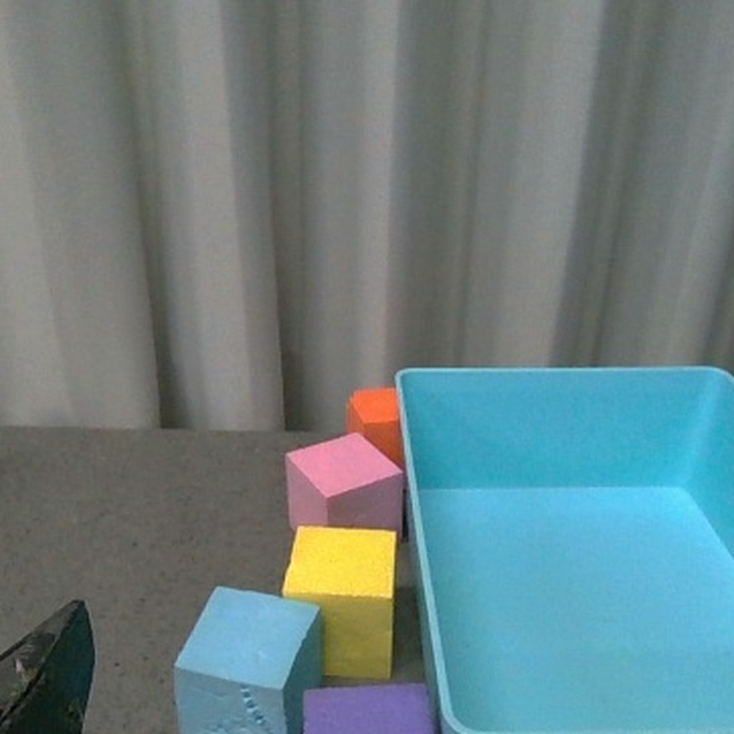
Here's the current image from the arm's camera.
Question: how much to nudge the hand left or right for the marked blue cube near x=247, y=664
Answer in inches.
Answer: left 2.1 inches

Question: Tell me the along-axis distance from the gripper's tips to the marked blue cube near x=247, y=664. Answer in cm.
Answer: approximately 21.3 centimeters

